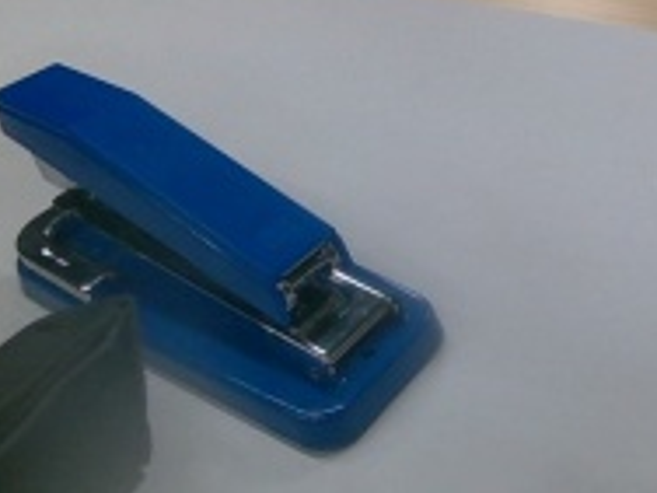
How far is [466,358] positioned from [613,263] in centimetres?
5.3

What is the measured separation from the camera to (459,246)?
0.738 feet

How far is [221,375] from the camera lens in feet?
0.621

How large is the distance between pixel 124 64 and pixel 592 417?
0.940 feet

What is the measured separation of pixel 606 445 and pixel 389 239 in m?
0.096

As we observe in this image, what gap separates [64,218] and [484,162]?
13.4 cm

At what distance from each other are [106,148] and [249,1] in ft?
0.769

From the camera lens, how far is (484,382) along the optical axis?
183 mm

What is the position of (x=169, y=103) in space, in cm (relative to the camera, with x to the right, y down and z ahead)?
(-6.5, -6.0, 33.4)

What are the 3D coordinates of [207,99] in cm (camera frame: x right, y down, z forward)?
(-4.9, -6.1, 32.9)

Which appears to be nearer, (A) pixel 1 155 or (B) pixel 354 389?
(B) pixel 354 389

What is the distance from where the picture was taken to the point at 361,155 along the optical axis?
0.274 m

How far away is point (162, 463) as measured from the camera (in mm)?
184

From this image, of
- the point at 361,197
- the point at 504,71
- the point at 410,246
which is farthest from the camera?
the point at 504,71

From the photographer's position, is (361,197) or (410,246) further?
(361,197)

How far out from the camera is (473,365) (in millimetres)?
187

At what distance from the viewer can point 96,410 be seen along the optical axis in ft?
0.270

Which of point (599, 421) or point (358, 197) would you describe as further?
point (358, 197)

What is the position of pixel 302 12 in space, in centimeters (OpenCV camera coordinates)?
(-1.1, -11.6, 38.5)

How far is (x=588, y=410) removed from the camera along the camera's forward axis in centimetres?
16.9

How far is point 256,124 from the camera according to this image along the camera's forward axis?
0.306 meters

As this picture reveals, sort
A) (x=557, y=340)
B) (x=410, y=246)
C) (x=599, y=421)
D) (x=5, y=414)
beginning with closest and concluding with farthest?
(x=5, y=414)
(x=599, y=421)
(x=557, y=340)
(x=410, y=246)

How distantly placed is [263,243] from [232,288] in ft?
0.049
